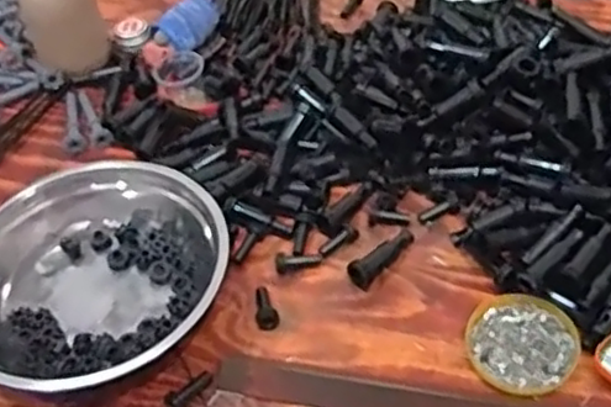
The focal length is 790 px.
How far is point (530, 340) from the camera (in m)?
0.602
